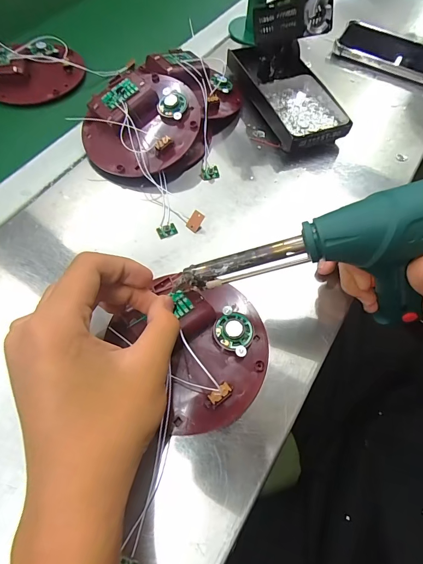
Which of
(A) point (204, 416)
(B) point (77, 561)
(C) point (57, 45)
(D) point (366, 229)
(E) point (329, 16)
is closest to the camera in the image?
(B) point (77, 561)

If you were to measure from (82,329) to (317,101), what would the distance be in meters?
0.370

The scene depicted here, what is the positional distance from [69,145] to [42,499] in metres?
0.320

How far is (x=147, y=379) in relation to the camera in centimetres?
18.4

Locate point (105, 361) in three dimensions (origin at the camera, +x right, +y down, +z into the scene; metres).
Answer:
(-0.056, 0.042, 0.175)

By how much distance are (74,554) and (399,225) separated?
22.2cm

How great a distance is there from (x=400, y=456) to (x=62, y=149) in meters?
0.437

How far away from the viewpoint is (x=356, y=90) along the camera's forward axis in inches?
18.37

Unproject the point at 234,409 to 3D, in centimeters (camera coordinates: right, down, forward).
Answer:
(1.6, 9.0, 23.6)

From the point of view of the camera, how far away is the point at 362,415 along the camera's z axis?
1.086 feet

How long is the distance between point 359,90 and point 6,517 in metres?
0.591

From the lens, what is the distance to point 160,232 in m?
0.306

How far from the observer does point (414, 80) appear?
43.2 centimetres

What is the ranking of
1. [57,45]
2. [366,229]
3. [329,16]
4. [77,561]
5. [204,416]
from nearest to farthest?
[77,561] < [366,229] < [204,416] < [329,16] < [57,45]

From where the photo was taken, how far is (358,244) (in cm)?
19.3

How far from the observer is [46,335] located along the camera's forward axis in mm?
160

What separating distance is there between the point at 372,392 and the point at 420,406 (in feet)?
0.141

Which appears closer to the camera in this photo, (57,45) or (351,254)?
(351,254)

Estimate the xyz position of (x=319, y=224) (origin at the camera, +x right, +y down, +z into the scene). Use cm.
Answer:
(6.5, -3.4, 19.9)

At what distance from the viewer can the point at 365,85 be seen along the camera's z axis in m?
0.459

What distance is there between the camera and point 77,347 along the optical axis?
0.166m

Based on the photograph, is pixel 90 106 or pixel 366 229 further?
pixel 90 106

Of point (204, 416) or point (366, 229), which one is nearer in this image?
point (366, 229)
